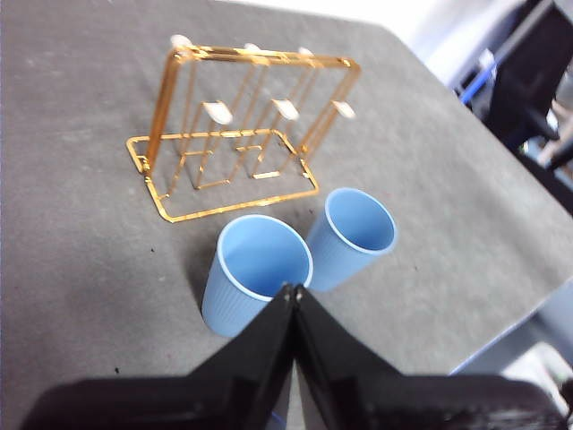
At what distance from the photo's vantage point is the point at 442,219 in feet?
2.159

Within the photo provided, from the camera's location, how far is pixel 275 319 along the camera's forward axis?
0.342 feet

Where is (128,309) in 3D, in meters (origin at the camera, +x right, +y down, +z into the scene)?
(-0.148, 0.085, 0.367)

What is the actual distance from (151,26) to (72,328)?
48.4cm

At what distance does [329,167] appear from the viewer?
61.4 centimetres

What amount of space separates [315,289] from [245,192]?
0.493 ft

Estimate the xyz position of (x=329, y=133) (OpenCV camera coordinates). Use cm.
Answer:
(6.0, -13.4, 66.6)

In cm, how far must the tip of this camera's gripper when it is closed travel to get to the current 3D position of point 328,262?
29.1

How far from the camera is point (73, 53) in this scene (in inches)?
20.76

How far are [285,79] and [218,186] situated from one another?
0.970ft

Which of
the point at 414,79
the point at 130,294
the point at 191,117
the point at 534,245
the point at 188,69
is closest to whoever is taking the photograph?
the point at 130,294

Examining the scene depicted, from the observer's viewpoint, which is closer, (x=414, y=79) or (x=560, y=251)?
(x=560, y=251)

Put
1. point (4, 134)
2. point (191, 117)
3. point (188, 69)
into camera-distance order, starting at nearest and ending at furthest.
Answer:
point (4, 134) < point (191, 117) < point (188, 69)

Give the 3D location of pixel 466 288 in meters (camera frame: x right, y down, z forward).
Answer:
(0.246, 0.104, 0.579)

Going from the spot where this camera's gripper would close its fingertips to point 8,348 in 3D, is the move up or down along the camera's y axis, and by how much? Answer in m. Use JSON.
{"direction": "down", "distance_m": 0.075}

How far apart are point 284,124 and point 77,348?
0.420m

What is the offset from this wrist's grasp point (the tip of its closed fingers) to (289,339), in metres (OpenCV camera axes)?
(-0.001, 0.007, -0.022)

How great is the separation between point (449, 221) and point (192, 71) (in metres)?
0.465

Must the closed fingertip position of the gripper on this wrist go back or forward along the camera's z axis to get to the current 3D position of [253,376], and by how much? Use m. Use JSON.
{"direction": "back", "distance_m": 0.055}

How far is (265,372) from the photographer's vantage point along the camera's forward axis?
0.268 feet

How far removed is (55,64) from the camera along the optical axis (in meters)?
0.502

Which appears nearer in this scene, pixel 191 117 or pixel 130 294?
pixel 130 294

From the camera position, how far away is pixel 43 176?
40.7 cm

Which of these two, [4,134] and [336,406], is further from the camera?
[4,134]

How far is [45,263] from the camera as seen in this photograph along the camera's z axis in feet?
1.180

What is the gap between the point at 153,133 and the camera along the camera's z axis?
40.1 cm

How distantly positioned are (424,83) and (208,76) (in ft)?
1.821
